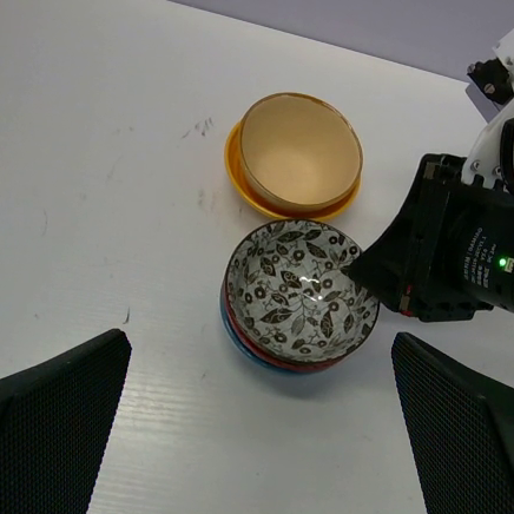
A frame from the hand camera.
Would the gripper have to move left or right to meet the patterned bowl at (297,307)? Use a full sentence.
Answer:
Aligning the TCP with the patterned bowl at (297,307) requires a shift to the right.
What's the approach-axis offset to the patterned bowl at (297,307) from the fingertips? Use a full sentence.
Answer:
Projected onto the approach axis, the distance from the fingertips to the patterned bowl at (297,307) comes to 15.0 cm.
